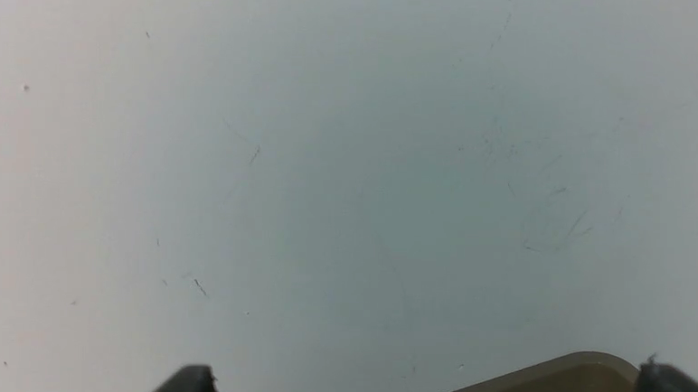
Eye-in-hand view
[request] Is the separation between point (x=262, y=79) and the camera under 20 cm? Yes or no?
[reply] No.
